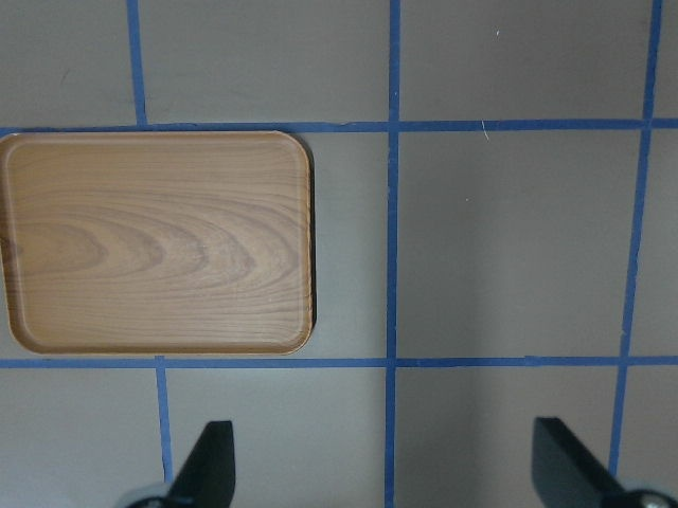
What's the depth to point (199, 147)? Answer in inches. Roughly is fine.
19 inches.

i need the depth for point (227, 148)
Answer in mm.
476 millimetres.

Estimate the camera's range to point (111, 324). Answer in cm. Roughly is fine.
51 centimetres.

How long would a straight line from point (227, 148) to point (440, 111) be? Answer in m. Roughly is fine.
0.21 metres.

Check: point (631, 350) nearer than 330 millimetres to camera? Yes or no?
No.

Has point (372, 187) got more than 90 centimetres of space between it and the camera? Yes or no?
No.

